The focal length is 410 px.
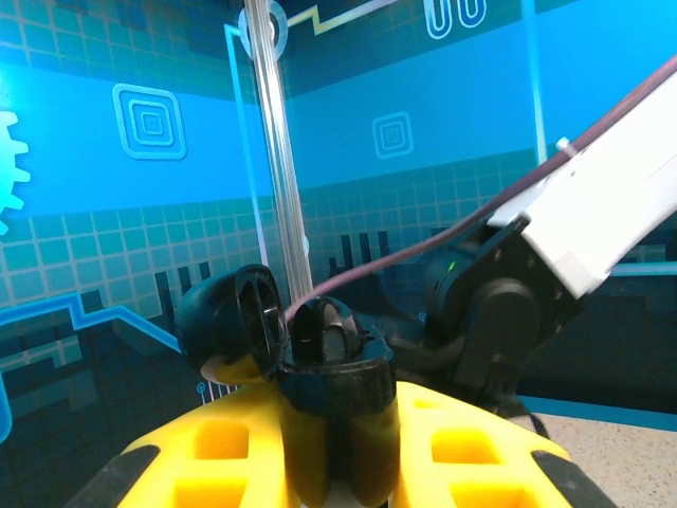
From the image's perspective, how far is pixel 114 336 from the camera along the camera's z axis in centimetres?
59.3

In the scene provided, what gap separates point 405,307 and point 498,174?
11.81 inches

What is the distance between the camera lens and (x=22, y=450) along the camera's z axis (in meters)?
0.492

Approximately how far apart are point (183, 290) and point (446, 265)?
0.556 m

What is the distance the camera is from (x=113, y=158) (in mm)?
609

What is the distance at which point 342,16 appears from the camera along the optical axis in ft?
2.499

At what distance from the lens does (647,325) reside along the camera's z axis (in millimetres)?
590

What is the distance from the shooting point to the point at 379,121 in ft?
2.501

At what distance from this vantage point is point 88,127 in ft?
1.910

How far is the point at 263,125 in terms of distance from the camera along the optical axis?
870mm

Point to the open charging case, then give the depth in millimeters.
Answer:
[334,397], 62 millimeters

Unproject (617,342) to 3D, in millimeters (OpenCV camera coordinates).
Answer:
(420, 134, 614)

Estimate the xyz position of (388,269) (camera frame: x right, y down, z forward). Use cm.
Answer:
(9.8, 3.1, 80.7)

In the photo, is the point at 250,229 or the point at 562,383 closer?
the point at 562,383

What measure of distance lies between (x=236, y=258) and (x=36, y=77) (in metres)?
0.405

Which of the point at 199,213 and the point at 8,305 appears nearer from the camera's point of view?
the point at 8,305

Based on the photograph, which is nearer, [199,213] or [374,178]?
[199,213]

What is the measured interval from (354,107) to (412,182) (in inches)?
7.25
